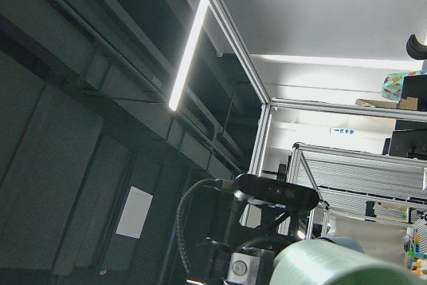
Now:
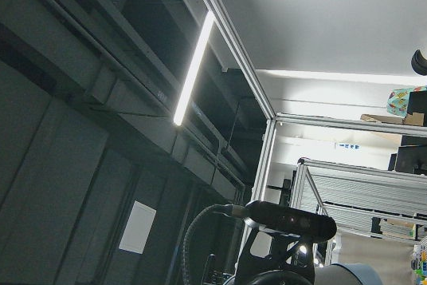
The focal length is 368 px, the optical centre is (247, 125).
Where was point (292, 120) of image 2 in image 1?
[287, 104]
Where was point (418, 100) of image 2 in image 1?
[412, 85]
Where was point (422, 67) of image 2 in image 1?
[417, 52]
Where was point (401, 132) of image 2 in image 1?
[395, 116]
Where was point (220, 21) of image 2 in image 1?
[214, 5]
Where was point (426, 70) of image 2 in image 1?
[421, 55]
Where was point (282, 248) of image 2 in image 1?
moved
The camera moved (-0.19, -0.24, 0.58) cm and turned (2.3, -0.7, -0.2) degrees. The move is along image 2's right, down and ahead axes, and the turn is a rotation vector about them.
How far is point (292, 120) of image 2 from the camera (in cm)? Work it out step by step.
Match in image 1: (287, 104)
Lens distortion: small
Without the rotation = (287, 104) rotated by (-2.3, 0.7, 0.2) degrees = (292, 119)
Disparity in y = 119 - 120 = -1 px, too small to triangulate
Estimated depth ~ 149.0 cm
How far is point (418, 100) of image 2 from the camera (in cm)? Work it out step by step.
Match in image 1: (412, 85)
Lens distortion: small
Without the rotation = (412, 85) rotated by (-2.3, 0.7, 0.2) degrees = (417, 100)
Disparity in x = 417 - 418 = -1 px, too small to triangulate
Estimated depth ~ 211.8 cm
